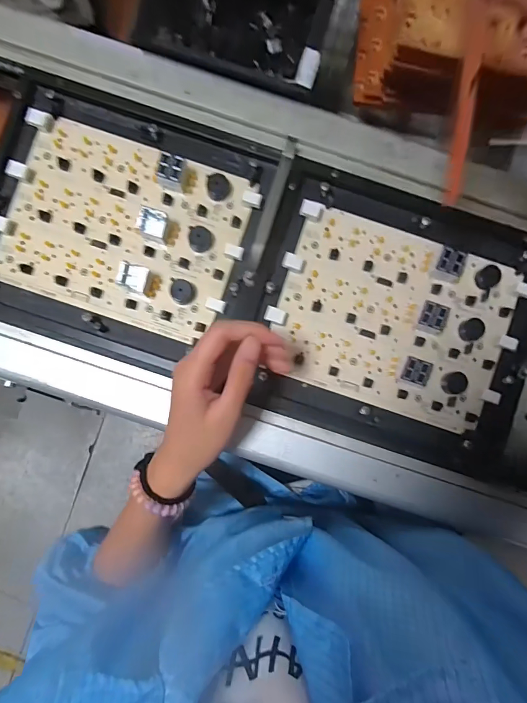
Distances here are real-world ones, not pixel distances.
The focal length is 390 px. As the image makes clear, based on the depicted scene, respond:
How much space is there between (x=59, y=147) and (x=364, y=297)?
326 millimetres

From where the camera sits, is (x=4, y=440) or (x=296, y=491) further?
(x=4, y=440)

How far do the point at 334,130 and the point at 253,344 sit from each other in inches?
9.43

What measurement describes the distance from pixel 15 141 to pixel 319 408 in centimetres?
38.4

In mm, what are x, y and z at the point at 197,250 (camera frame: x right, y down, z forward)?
(-62, -93, 388)

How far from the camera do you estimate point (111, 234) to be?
389 millimetres

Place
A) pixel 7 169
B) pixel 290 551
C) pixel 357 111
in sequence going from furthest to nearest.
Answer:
pixel 357 111 → pixel 7 169 → pixel 290 551

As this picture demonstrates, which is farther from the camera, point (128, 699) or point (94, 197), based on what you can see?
point (94, 197)

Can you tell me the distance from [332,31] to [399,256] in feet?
0.989

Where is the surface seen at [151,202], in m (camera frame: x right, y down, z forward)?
(-0.107, -0.139, 0.398)

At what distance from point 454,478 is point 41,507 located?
1120 millimetres

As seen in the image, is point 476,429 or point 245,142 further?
point 245,142

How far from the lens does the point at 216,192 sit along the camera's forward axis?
39.5 cm

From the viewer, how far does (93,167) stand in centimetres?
39.9

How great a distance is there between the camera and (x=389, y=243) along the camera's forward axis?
15.50 inches

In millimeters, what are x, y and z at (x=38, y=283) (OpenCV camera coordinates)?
(-212, -61, 383)

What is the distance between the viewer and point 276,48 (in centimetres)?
47.4

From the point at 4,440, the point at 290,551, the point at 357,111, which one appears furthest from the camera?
the point at 4,440

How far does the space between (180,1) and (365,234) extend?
0.319 meters

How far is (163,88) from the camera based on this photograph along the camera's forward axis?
0.408 m

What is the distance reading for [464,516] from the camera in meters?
0.348

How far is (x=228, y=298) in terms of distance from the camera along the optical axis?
15.20 inches

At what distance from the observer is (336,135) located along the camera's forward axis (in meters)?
0.395
